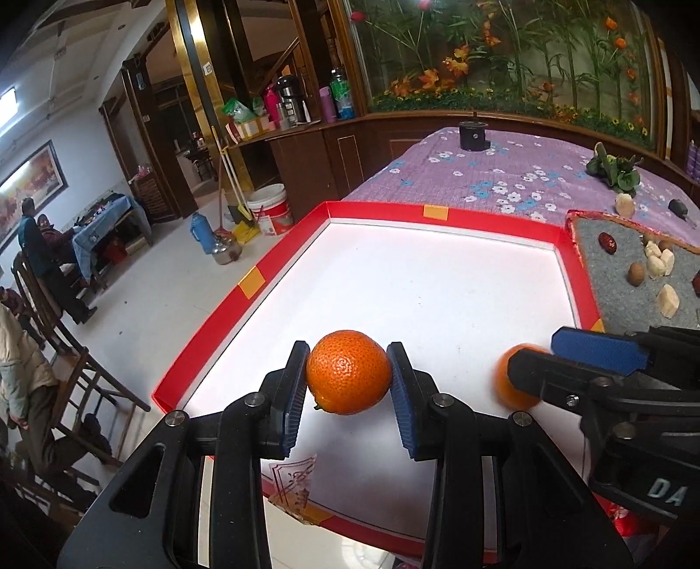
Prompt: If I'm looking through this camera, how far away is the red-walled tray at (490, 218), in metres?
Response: The range from the camera to the red-walled tray at (490, 218) is 0.227 metres.

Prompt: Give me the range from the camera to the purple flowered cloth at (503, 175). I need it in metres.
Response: In camera coordinates, the purple flowered cloth at (503, 175) has a depth of 0.368 metres.

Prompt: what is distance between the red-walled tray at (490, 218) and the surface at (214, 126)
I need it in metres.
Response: The direct distance between the red-walled tray at (490, 218) and the surface at (214, 126) works out to 2.177 metres.

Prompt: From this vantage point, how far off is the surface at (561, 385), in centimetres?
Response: The distance from the camera to the surface at (561, 385) is 6.8 centimetres.

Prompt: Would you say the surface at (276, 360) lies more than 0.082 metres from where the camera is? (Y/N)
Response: Y

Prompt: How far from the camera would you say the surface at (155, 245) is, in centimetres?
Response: The depth of the surface at (155, 245) is 265.2 centimetres.

